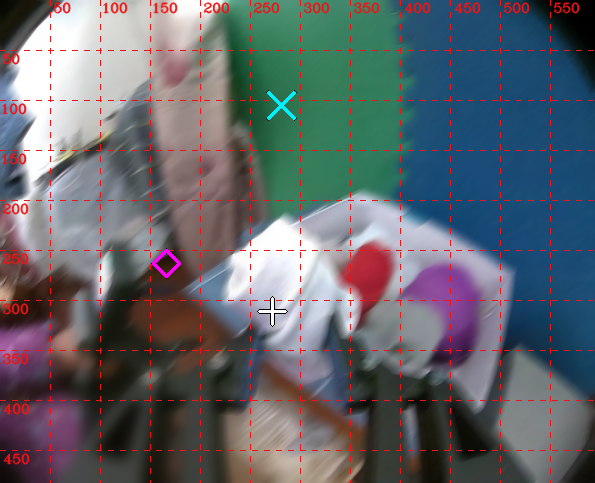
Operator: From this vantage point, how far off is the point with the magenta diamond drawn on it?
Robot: The point with the magenta diamond drawn on it is at a depth of 113.9 centimeters.
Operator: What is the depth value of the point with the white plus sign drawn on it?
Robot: By my estimate, the point with the white plus sign drawn on it is 10.7 centimeters from the camera.
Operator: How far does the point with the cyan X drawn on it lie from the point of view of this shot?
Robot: The distance from the camera to the point with the cyan X drawn on it is 59.5 centimeters.
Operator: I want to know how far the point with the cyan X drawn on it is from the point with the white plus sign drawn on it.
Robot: Straight-line distance, the point with the cyan X drawn on it to the point with the white plus sign drawn on it: 69.3 centimeters.
